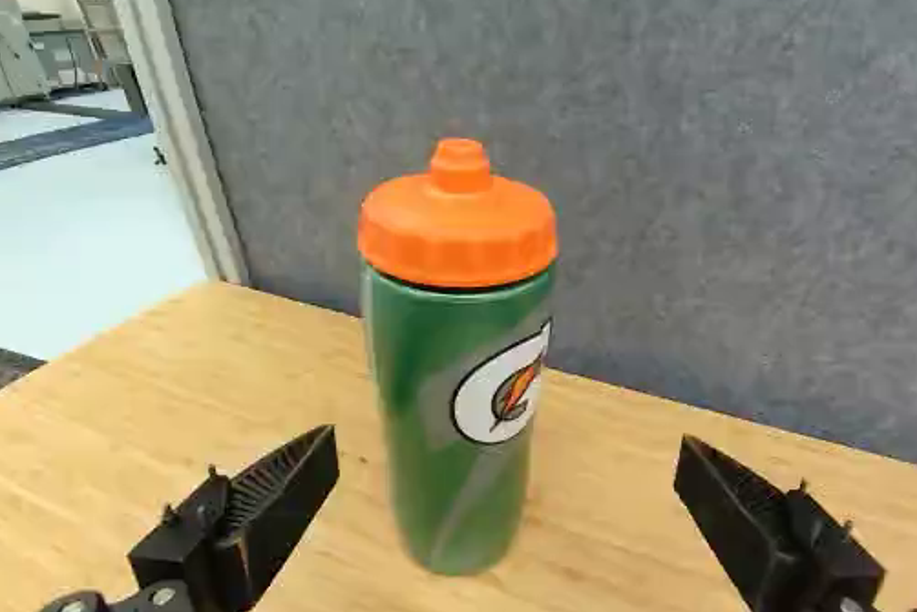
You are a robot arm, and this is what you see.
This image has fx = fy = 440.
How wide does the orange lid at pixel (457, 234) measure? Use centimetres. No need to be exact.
6 centimetres
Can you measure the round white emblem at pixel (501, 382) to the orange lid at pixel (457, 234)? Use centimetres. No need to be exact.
6 centimetres
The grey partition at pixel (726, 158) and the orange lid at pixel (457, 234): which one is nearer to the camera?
the orange lid
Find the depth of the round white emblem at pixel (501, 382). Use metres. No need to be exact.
0.16 metres
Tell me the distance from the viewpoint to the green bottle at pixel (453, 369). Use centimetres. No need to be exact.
15 centimetres
